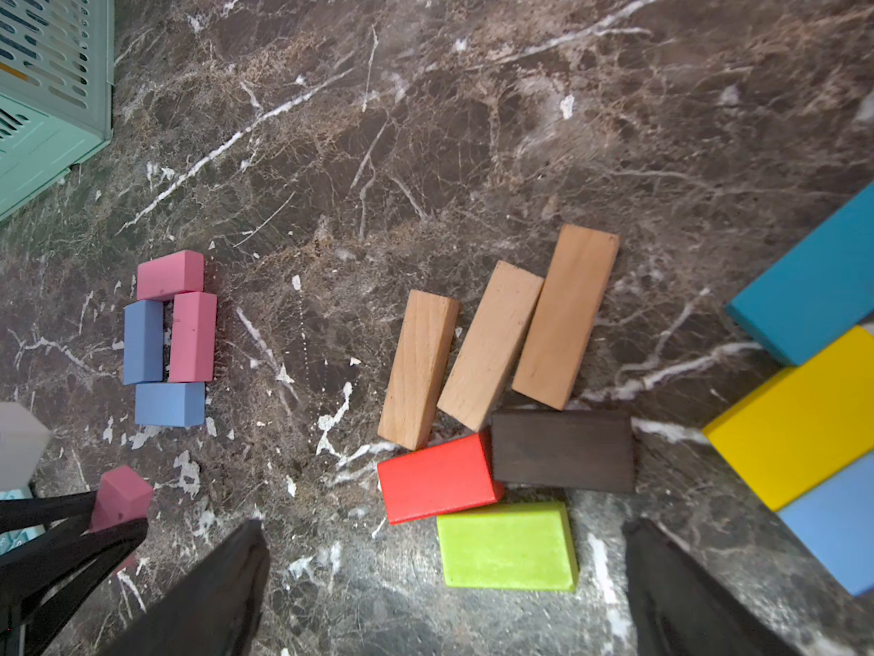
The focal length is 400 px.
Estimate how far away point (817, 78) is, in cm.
15.6
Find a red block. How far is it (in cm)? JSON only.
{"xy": [433, 482], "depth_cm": 19.4}
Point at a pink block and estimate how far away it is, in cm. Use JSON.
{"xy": [171, 274], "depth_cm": 29.8}
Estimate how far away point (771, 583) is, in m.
0.149
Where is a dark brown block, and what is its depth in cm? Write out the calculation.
Position in the image: (566, 450)
Edges: (492, 448), (634, 452)
Apparent size = sqrt((634 - 492)^2 + (452 - 448)^2) = 142 px
Real size: about 6.0 cm
Depth = focal length * real size / apparent size = 400 * 6.0 / 142 = 16.9 cm
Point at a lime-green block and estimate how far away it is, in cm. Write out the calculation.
Position in the image: (504, 545)
Edges: (441, 551), (573, 546)
Apparent size = sqrt((573 - 441)^2 + (551 - 546)^2) = 132 px
Real size: about 6.1 cm
Depth = focal length * real size / apparent size = 400 * 6.1 / 132 = 18.5 cm
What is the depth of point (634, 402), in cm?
17.3
